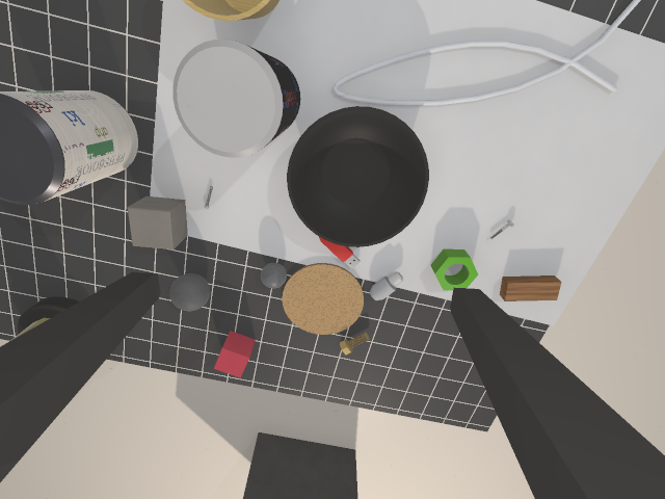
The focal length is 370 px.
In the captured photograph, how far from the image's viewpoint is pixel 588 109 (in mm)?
328

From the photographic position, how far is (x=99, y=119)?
11.43 inches

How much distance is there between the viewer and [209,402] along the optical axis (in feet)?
4.963

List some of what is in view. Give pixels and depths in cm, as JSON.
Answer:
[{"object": "bolt", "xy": [208, 199], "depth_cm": 36.3}, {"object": "ball", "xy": [273, 276], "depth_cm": 37.3}, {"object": "bowl", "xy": [357, 177], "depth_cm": 35.2}, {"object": "can", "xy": [234, 97], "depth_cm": 21.5}, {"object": "plug", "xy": [386, 286], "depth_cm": 38.5}, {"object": "USB stick", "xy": [342, 253], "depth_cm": 38.1}]

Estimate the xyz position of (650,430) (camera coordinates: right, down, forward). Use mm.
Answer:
(1342, 764, 1542)

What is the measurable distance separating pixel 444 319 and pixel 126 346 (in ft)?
1.253

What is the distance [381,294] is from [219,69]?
261mm

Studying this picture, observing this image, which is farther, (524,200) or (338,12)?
(524,200)

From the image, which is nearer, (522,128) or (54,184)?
(54,184)

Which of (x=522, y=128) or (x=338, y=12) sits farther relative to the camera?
(x=522, y=128)

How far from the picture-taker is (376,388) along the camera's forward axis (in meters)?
0.466

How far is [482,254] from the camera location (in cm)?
38.7

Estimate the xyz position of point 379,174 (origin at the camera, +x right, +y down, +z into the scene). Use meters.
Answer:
(0.045, -0.072, 0.350)

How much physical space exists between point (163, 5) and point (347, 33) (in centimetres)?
15.3

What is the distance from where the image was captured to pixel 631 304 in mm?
1293

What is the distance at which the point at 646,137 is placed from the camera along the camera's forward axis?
337 millimetres

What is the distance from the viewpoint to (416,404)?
0.476 metres

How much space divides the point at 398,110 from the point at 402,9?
0.254ft
